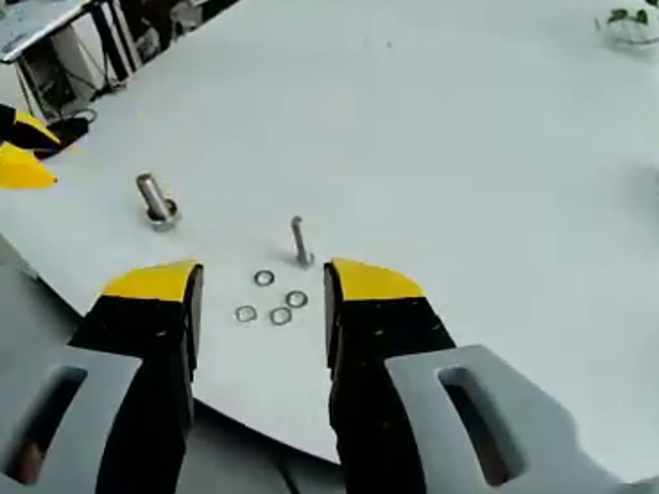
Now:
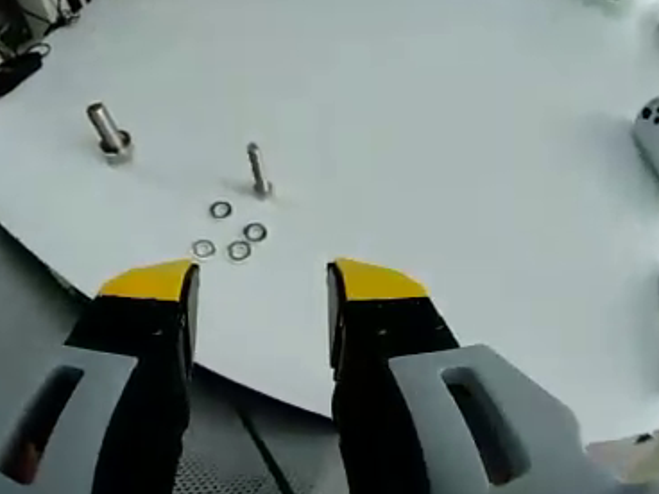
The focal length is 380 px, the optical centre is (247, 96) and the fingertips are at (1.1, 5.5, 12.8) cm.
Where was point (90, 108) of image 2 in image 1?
[139, 178]
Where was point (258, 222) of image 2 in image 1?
[300, 290]
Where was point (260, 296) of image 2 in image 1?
[299, 356]
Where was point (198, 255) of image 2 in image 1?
[240, 319]
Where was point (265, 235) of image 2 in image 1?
[306, 302]
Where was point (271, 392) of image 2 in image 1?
[302, 448]
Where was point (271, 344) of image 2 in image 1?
[308, 403]
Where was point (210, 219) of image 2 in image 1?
[254, 286]
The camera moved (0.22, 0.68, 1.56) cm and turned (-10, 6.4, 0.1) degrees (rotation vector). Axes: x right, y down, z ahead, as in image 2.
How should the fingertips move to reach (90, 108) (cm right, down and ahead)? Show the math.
Same point in image 1: (139, 178)
Lens distortion: small
Without the rotation = (139, 178) rotated by (10, -6.4, -0.1) degrees = (94, 112)
Disparity in x = 94 - 90 = 4 px, too small to triangulate
Depth by eye ≈ 33.7 cm
Right of the camera ≈ -14.8 cm
Down from the camera ≈ 1.1 cm
From the fingertips = (right, down, depth) - fingertips = (-14.8, 1.1, 33.7) - (1.1, 5.5, 12.8) = (-15.9, -4.4, 20.9) cm
Would closing now pinch that exact spot? no
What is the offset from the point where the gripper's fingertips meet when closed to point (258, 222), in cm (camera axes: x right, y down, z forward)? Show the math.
Same point in image 1: (300, 290)
Lens distortion: too large to triangulate
Depth by eye ≈ 29.4 cm
Right of the camera ≈ 0.9 cm
Down from the camera ≈ 10.2 cm
From the fingertips = (right, down, depth) - fingertips = (0.9, 10.2, 29.4) - (1.1, 5.5, 12.8) = (-0.2, 4.7, 16.6) cm
Would closing now pinch that exact spot? no
